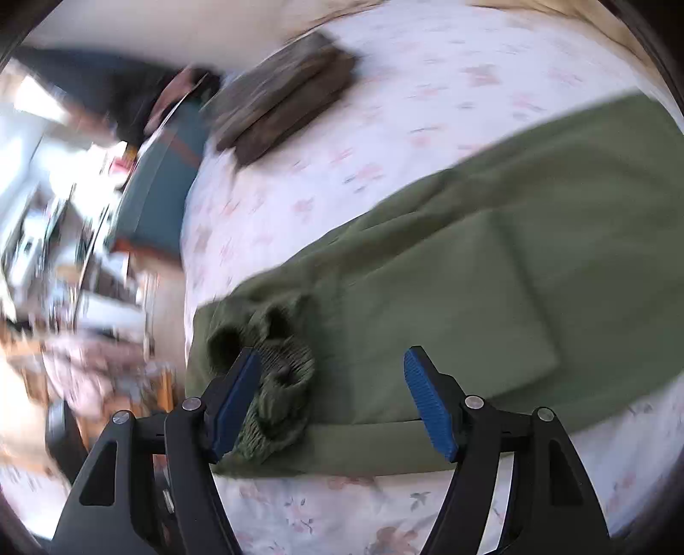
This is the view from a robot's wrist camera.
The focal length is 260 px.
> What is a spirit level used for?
It is used to check whether a surface is perfectly horizontal or vertical.
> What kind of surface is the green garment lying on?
It is lying on a pale fabric with a pinkish floral print.
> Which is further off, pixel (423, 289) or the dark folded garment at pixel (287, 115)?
My answer is the dark folded garment at pixel (287, 115).
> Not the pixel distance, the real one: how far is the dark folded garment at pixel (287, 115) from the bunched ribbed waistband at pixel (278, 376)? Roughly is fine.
Approximately 382 millimetres.
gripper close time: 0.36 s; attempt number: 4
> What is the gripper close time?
The gripper close time is 0.36 s.
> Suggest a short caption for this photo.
Gripper over a green garment
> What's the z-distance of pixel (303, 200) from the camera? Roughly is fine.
Close to 328 millimetres.
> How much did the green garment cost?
The photo can't tell us what the green garment cost.
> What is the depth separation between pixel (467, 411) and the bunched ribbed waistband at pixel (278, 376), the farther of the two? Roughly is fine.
About 158 millimetres further away.
